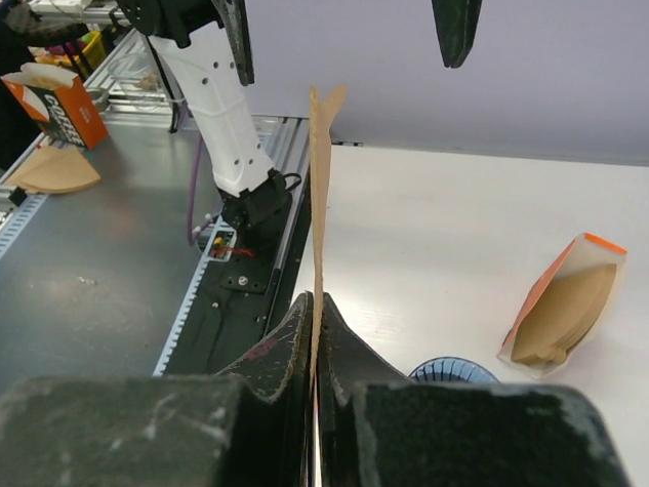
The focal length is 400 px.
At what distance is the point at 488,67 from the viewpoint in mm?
672

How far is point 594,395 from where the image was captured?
0.477 metres

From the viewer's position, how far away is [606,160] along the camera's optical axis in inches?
29.56

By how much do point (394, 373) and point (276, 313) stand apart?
0.509 metres

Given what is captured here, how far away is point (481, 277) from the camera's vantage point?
0.583 m

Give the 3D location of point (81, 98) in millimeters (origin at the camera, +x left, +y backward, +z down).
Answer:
(456, -750, -271)

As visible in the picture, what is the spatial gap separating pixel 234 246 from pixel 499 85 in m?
0.530

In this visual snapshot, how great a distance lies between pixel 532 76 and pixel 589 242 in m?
0.362

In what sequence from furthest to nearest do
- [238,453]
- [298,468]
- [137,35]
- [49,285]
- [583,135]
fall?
[137,35]
[583,135]
[49,285]
[298,468]
[238,453]

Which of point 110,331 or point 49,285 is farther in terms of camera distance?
point 49,285

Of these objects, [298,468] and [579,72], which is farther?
[579,72]

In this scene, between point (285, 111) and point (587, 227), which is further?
point (285, 111)

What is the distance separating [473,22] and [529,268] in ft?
1.725

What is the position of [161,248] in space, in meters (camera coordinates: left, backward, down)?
(0.264, -0.650, 0.008)

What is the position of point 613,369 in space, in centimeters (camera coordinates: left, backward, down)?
(-36.1, -49.4, 15.7)

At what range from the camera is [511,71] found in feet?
2.198

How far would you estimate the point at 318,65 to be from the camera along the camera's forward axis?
28.56 inches

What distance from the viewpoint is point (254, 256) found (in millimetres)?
623

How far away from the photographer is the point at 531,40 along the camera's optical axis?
62.7cm

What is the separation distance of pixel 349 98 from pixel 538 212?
0.395 m

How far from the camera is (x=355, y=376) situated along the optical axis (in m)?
0.075

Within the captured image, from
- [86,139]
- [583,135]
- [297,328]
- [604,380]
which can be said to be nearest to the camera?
[297,328]

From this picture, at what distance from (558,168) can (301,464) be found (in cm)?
77.4
